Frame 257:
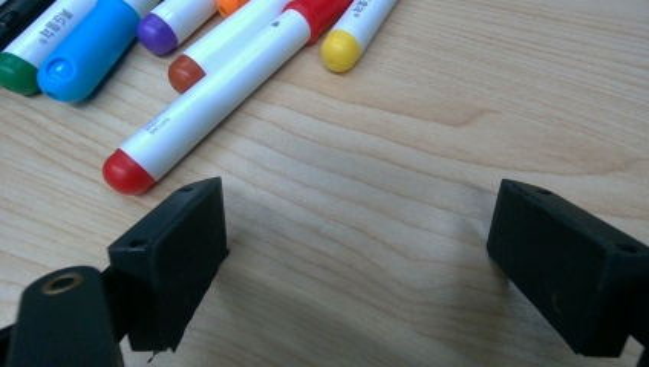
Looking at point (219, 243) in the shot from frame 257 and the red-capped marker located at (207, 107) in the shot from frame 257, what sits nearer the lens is point (219, 243) in the shot from frame 257.
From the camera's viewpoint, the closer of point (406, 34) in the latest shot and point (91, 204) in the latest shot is point (91, 204) in the latest shot.
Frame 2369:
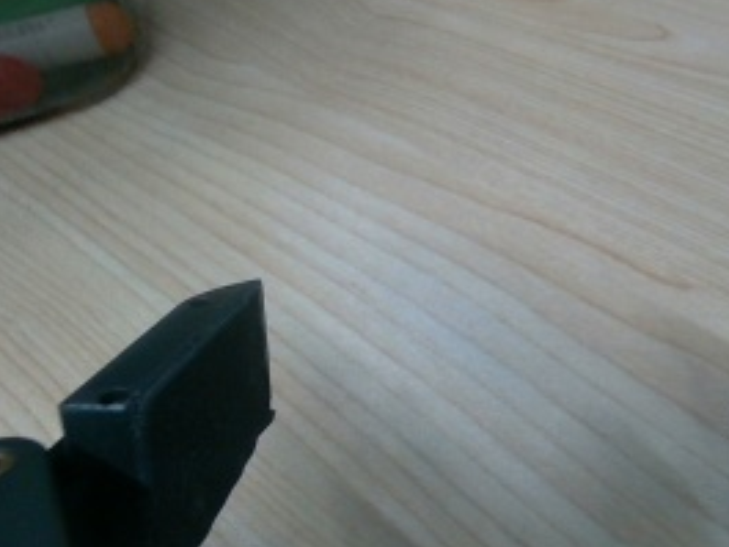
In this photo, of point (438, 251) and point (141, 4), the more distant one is point (141, 4).
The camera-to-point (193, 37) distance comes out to 220mm.
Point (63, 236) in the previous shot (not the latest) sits 105mm from the camera.
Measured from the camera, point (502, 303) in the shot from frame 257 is 95mm away.
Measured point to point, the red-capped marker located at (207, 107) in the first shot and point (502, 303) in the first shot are 110mm apart.
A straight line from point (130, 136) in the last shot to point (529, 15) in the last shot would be 136mm long.
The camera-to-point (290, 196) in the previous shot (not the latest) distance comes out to 111mm.
